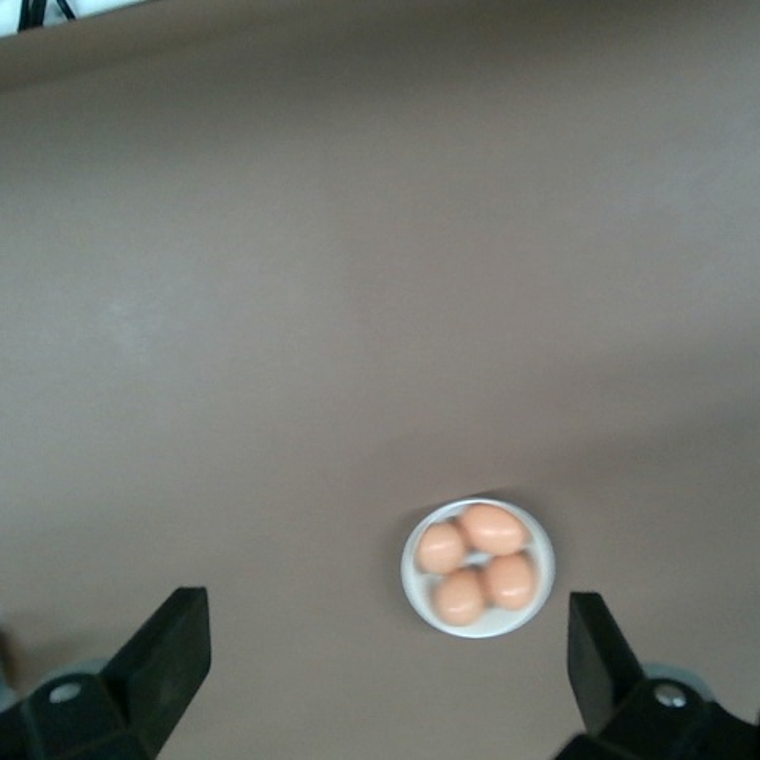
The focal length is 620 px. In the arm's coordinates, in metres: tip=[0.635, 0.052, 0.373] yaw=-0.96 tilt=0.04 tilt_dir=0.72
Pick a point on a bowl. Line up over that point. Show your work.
Bowl: pixel (407, 589)
Spot straight below the gripper: (420, 417)
Offset right in the picture: about -0.013 m
Offset up in the picture: about -0.140 m
Picture right, in the arm's axes = (cos(yaw), sin(yaw)) = (cos(-0.96), sin(-0.96)) = (0.574, -0.819)
Picture up, in the arm's axes = (-sin(yaw), cos(yaw)) = (0.819, 0.574)
Move = offset right * picture right + offset up * picture up = -0.013 * (0.574, -0.819) + (-0.140) * (0.819, 0.574) = (-0.122, -0.070) m
Goal = tip + move = (0.635, 0.052) + (-0.122, -0.070) = (0.513, -0.018) m
Length of the move = sqrt((-0.122)^2 + (-0.070)^2) = 0.141 m
Lined up before the move (within 0.02 m)? 0.141 >= 0.02, so no
